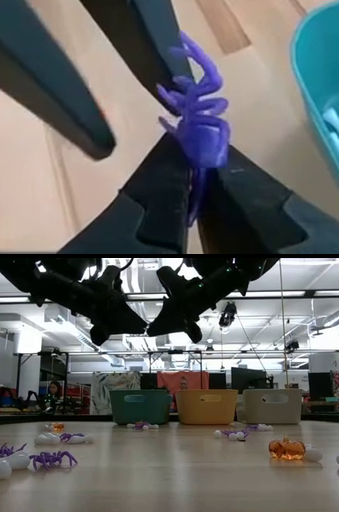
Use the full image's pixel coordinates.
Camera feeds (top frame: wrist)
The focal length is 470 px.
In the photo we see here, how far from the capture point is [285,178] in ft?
0.98

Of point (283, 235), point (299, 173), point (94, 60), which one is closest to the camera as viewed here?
point (283, 235)

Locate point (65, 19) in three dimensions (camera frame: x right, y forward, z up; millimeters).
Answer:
(-94, 410, 97)

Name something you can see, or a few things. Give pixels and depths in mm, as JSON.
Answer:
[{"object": "small purple spider trinket", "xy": [196, 117], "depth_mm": 101}]

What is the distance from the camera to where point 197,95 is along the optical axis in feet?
0.34

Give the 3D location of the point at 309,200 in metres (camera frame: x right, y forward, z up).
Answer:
(0.085, 0.290, -0.043)

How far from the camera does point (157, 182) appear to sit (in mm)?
79

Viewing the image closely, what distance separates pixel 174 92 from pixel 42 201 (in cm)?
24.4

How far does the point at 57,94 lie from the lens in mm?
96

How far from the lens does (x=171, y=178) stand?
8.1 centimetres

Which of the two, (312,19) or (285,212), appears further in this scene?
(312,19)

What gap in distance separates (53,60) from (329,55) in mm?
223

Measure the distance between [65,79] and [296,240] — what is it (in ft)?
0.19

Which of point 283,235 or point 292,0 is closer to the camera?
point 283,235

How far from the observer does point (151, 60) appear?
11.0 centimetres

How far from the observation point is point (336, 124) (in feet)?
0.99

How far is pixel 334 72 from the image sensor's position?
0.969 feet

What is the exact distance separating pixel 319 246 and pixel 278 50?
0.30 meters
